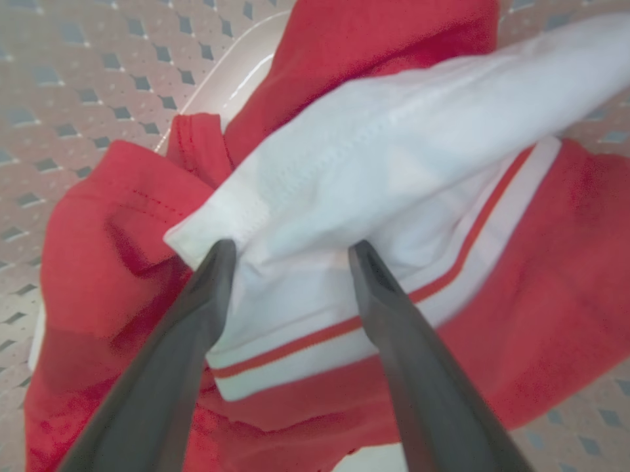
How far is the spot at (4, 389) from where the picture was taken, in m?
0.13

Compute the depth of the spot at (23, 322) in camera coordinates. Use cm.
13

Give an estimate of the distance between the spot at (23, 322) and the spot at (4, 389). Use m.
0.03

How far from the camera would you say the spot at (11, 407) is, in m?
0.13

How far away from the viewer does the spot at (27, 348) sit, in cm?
14

